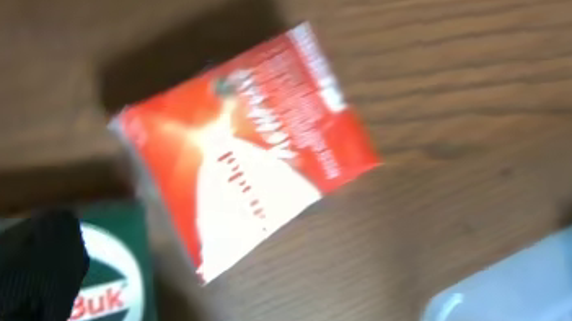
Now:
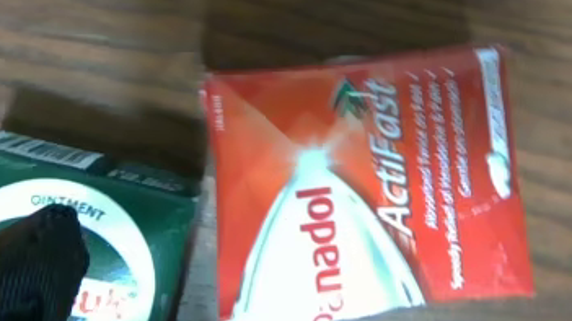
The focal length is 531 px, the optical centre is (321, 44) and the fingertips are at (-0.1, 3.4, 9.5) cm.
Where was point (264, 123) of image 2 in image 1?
[175, 125]
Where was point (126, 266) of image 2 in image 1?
[112, 268]
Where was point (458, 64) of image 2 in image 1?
[283, 40]
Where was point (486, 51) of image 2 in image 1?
[299, 26]
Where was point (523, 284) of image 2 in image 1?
[373, 158]
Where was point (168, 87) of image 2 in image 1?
[81, 140]
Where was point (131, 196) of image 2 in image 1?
[98, 213]
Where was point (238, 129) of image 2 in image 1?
[158, 136]
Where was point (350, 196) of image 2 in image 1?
[247, 150]
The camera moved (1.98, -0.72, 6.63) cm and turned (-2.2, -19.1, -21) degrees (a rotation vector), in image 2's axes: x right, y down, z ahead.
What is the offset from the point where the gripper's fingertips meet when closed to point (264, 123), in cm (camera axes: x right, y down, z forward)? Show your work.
Same point in image 1: (175, 125)
Lens distortion: small
Without the rotation = (175, 125) rotated by (2.2, 19.1, 21) degrees = (337, 78)
Disparity in x = 337 − 264 = 73 px
Pixels from centre = 337 − 321 = 16 px
Depth = (focal length × move right − pixels from centre × move ahead) ÷ disparity = (531 × 1.98 − 16 × 6.63) ÷ 73 = (1051.38 − 106.08) ÷ 73 = 945.3 ÷ 73 = 12.9 cm
Right of the camera = (x − centre x) × depth ÷ focal length = (264 − 321) × 12.9 ÷ 531 = -1.4 cm
Down from the camera = (y − centre y) × depth ÷ focal length = (123 − 44) × 12.9 ÷ 531 = 1.9 cm
Offset = (right, down, depth) − fingertips = (-1.4, 1.9, 12.9) − (-0.1, 3.4, 9.5) = (-1.3, -1.5, 3.4) cm
Between the fingers? no
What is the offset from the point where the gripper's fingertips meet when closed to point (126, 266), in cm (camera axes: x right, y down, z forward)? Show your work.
Same point in image 1: (112, 268)
Lens distortion: small
Without the rotation = (112, 268) rotated by (2.2, 19.1, 21) degrees = (242, 176)
Disparity in x = 242 − 126 = 116 px
Pixels from centre = 242 − 321 = -79 px
Depth = (focal length × move right − pixels from centre × move ahead) ÷ disparity = (531 × 1.98 − (-79) × 6.63) ÷ 116 = (1051.38 − (-523.77)) ÷ 116 = 1575.15 ÷ 116 = 13.6 cm
Right of the camera = (x − centre x) × depth ÷ focal length = (126 − 321) × 13.6 ÷ 531 = -5.0 cm
Down from the camera = (y − centre y) × depth ÷ focal length = (266 − 44) × 13.6 ÷ 531 = 5.7 cm
Offset = (right, down, depth) − fingertips = (-5.0, 5.7, 13.6) − (-0.1, 3.4, 9.5) = (-4.9, 2.3, 4.1) cm
Between the fingers? no
